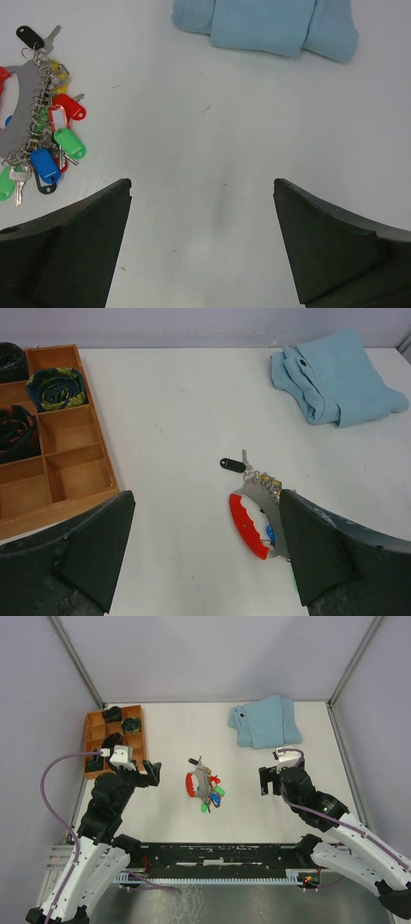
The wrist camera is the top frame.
Please report the left/right offset of the keys at (58, 138) from the gripper.
For the keys at (58, 138): 19.1 cm to the left.
